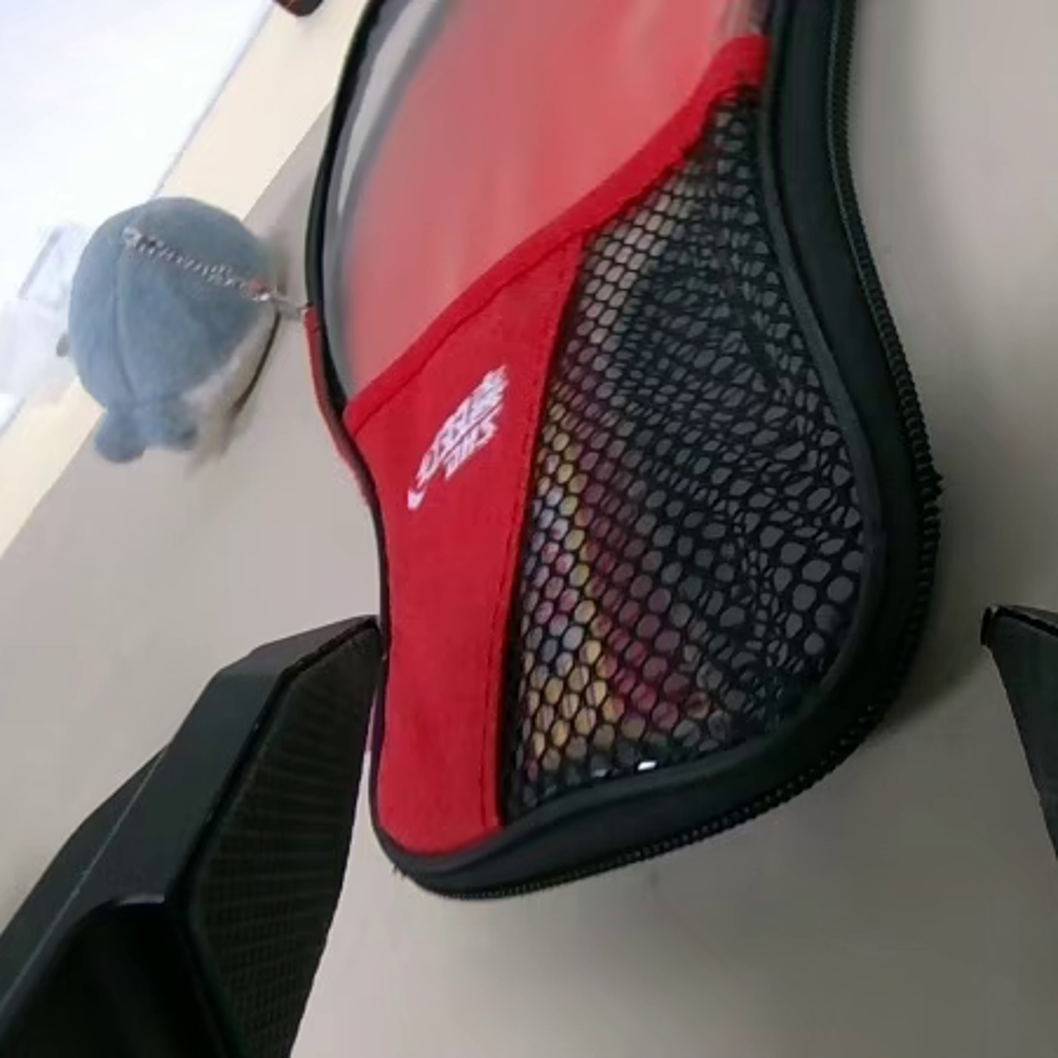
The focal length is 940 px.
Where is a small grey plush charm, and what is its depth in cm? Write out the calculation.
Pixel: (177, 303)
Endpoints: (144, 205), (204, 432)
Span in the image = sqrt((204 - 144)^2 + (432 - 205)^2) = 235 px
True span: about 8.6 cm
Depth = focal length * true span / span in the image = 940 * 8.6 / 235 = 34.4 cm
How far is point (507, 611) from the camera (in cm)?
15.3
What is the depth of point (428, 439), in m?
0.192
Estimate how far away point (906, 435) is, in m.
0.118
